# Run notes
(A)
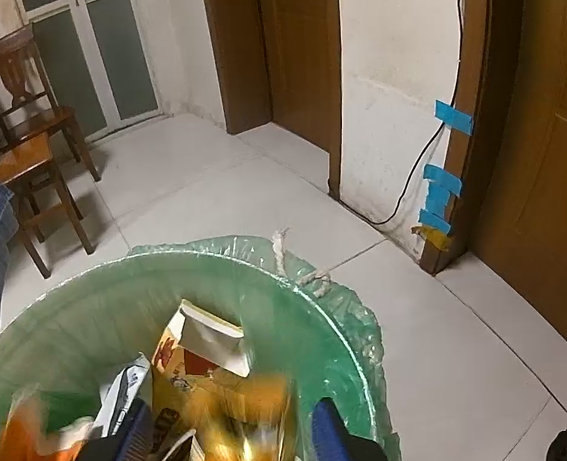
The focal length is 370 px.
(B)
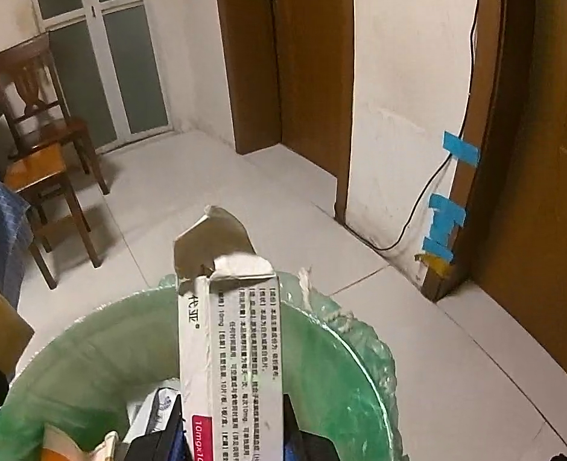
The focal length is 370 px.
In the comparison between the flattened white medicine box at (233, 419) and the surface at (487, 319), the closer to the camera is the flattened white medicine box at (233, 419).
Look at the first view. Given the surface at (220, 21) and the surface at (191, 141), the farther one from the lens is the surface at (191, 141).
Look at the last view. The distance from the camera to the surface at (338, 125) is 1.79 m.
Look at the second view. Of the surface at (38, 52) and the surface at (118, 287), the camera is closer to the surface at (118, 287).
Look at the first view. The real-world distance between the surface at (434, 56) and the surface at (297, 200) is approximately 0.92 m.
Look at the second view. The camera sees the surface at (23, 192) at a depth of 1.20 m.
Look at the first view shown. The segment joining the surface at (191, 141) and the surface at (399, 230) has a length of 1.39 m.
